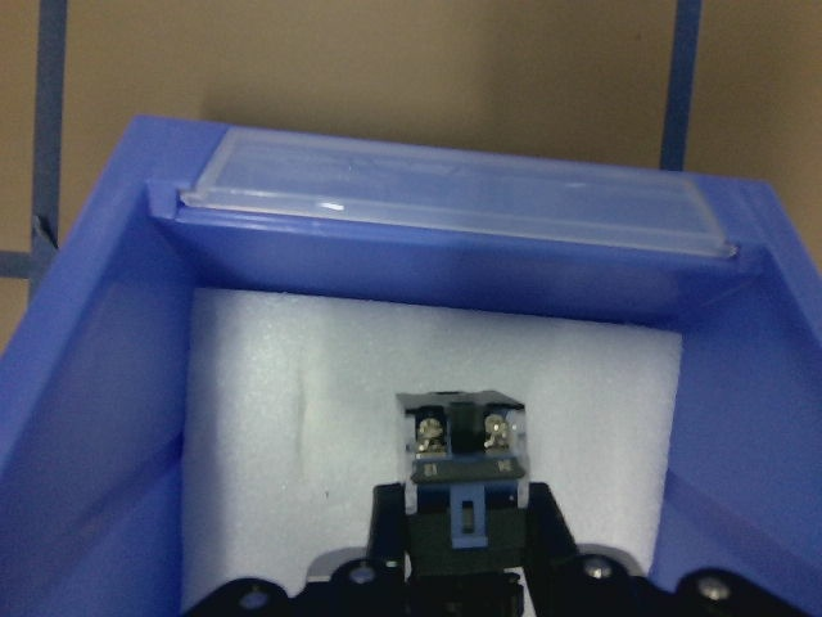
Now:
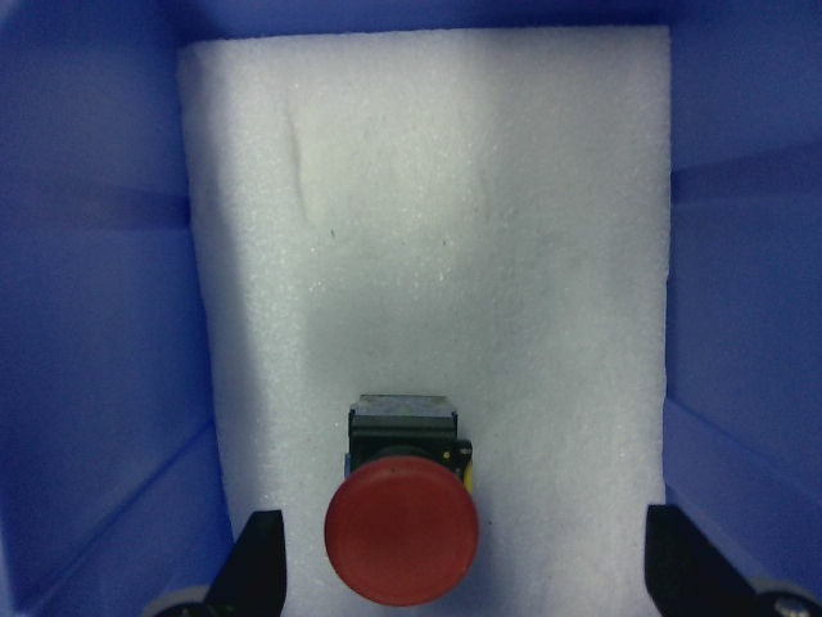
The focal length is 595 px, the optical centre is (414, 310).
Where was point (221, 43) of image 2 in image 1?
[241, 294]
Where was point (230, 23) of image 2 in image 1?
[255, 278]
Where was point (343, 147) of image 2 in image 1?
[350, 411]
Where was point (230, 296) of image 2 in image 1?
[211, 544]
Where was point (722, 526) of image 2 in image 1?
out of view
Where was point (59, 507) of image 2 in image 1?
out of view
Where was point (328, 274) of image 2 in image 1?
[315, 534]
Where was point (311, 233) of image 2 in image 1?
[304, 491]
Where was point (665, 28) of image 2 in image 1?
[677, 339]
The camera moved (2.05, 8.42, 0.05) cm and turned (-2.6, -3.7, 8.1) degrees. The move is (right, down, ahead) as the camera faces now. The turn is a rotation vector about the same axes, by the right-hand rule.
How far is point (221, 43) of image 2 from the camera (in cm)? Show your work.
Same point in image 1: (241, 294)
Lens distortion: small
Corrected for the turn = (241, 294) rotated by (2.6, 3.7, -8.1) degrees = (279, 289)
Parallax in y = 289 - 43 = 246 px
Pixels from centre = 289 - 310 = -21 px
Depth = (focal length * move down - pixels from centre * move ahead) / parallax = (595 * 8.42 - (-21) * 0.05) / 246 = (5009.9 - (-1.05)) / 246 = 5010.95 / 246 = 20.4 cm
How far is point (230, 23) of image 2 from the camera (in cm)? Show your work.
Same point in image 1: (255, 278)
Lens distortion: small
Corrected for the turn = (255, 278) rotated by (2.6, 3.7, -8.1) degrees = (290, 271)
Parallax in y = 271 - 23 = 248 px
Pixels from centre = 271 - 310 = -39 px
Depth = (focal length * move down - pixels from centre * move ahead) / parallax = (595 * 8.42 - (-39) * 0.05) / 248 = (5009.9 - (-1.95)) / 248 = 5011.85 / 248 = 20.2 cm
